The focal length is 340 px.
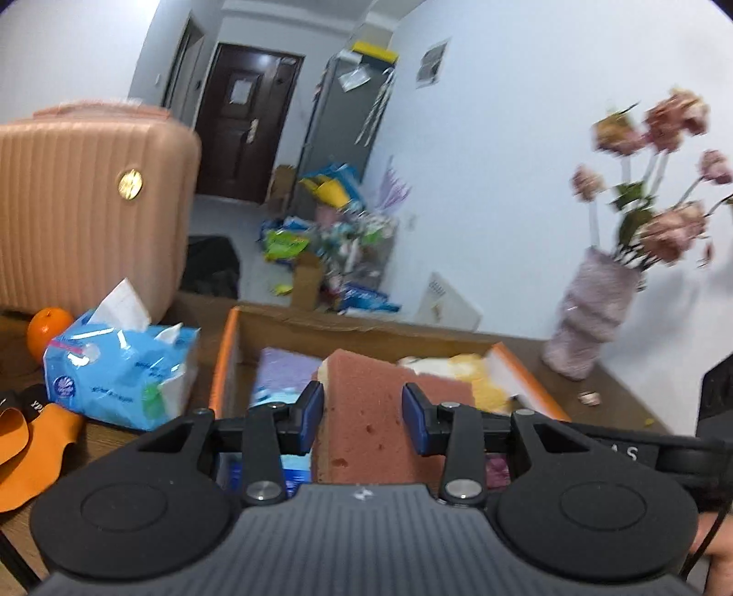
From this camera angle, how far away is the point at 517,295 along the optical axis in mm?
1039

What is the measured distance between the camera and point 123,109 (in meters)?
0.261

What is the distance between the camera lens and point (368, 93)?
246.3 cm

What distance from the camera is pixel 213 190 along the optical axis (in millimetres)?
4025

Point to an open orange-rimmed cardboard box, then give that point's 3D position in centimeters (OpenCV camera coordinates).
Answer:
(225, 362), at (-10.9, 4.4, 24.8)

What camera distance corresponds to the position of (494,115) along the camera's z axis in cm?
120.8

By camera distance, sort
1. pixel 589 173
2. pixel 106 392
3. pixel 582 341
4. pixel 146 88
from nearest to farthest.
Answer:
pixel 106 392
pixel 589 173
pixel 582 341
pixel 146 88

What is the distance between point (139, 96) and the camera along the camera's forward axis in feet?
5.905

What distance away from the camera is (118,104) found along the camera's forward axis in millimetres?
264

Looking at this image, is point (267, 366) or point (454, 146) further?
point (454, 146)

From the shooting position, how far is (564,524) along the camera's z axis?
43 millimetres

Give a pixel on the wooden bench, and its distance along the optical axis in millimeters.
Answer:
(637, 404), 534 millimeters

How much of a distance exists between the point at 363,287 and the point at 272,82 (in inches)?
130.73

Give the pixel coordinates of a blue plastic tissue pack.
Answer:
(122, 372)

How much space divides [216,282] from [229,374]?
0.806 m

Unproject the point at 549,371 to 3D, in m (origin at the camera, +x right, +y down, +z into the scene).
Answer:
(0.343, 0.121, 0.563)

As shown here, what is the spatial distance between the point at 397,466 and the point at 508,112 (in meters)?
1.404

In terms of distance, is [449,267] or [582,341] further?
[449,267]

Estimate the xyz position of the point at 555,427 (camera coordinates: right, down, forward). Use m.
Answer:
(0.054, 0.034, 0.082)

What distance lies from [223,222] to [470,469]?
3.673 metres
